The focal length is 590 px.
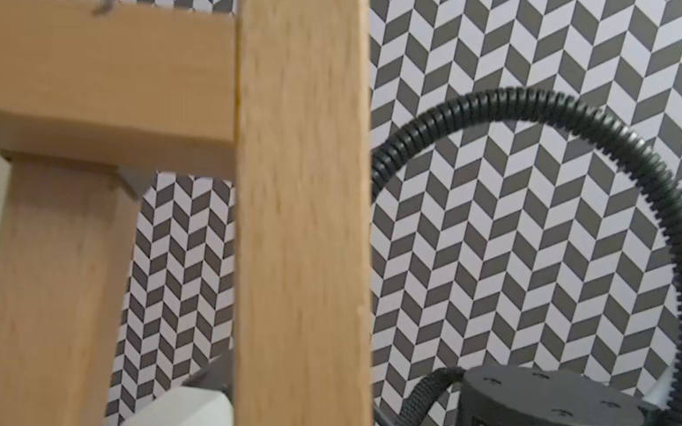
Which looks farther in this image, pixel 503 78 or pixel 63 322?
pixel 503 78

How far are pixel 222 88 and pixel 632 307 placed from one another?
614 mm

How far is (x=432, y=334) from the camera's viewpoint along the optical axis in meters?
0.658

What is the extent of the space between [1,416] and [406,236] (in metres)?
0.587

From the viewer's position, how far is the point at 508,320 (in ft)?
2.110

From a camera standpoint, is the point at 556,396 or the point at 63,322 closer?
the point at 63,322

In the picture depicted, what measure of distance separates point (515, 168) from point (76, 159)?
22.88 inches

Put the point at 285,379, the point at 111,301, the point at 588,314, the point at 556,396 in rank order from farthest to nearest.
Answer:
the point at 588,314 → the point at 556,396 → the point at 111,301 → the point at 285,379

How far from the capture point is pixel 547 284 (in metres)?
0.636

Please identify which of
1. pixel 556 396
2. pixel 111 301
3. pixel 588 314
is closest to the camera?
pixel 111 301

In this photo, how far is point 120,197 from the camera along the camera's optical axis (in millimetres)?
105

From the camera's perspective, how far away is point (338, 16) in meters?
0.097

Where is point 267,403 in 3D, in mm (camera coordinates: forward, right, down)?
(80, -10, 25)

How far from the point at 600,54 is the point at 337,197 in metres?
0.600

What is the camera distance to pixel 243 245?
0.286ft

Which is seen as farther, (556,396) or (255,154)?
(556,396)

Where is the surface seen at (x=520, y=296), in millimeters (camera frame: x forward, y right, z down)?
(641, 180, 85)

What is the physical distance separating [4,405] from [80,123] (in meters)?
0.046

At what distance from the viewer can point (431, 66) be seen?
0.659 m

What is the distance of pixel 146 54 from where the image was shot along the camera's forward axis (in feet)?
0.309

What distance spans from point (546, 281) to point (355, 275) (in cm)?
58.7

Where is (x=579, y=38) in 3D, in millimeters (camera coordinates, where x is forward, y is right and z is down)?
(633, 215, -144)

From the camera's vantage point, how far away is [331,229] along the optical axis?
0.089 meters
